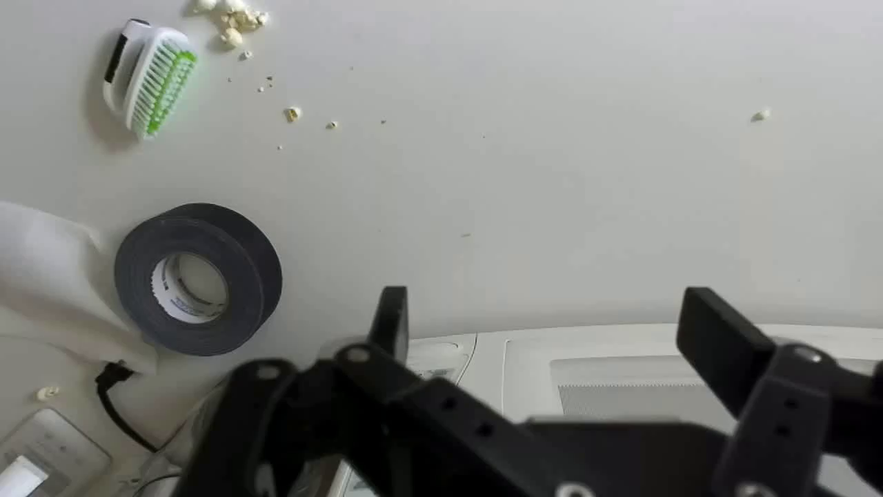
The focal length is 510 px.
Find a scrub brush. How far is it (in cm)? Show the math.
Location: (152, 64)
Edge pixels: (123, 121), (167, 28)
Size in pixels = sqrt((167 - 123)^2 + (121 - 28)^2) = 103 px
Physical size ≈ 9.7 cm
Depth = focal length * physical size / size in pixels = 510 * 9.7 / 103 = 48.0 cm
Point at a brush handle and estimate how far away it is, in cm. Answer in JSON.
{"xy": [136, 32], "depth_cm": 46.6}
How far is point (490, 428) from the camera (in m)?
0.085
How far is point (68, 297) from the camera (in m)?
0.544
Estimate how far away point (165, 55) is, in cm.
44.4
